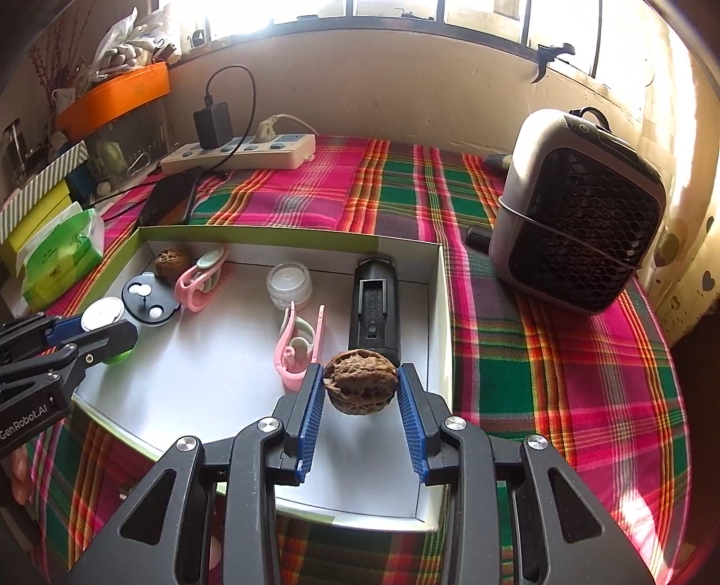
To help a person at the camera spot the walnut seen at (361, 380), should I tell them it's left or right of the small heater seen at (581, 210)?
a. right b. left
b. left

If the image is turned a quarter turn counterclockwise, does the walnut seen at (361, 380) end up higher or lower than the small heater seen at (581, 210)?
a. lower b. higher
a. lower

